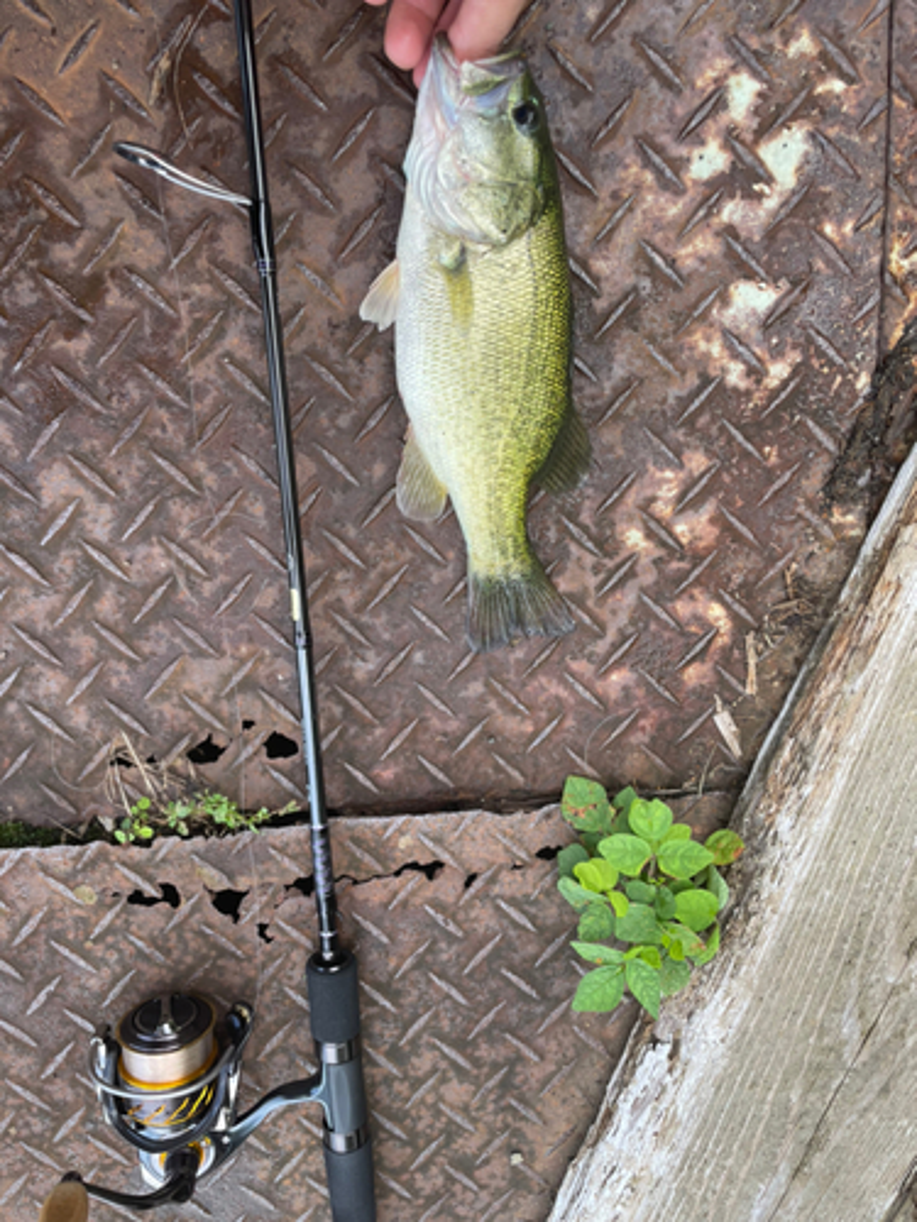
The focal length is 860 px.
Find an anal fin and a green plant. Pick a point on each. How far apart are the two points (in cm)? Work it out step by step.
Anal fin: at (419, 485), depth ≈ 38.0 cm
Green plant: at (639, 895), depth ≈ 39.4 cm
Difference across the image ≈ 21.3 cm
Depth difference = 39.4 - 38.0 = 1.4 cm
Distance = sqrt(difference across the image^2 + depth difference^2) = sqrt(21.3^2 + 1.4^2) = 21.3 cm
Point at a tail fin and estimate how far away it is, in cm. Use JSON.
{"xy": [514, 609], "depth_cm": 38.2}
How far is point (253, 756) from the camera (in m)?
0.406
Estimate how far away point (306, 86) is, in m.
0.360
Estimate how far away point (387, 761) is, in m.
0.410
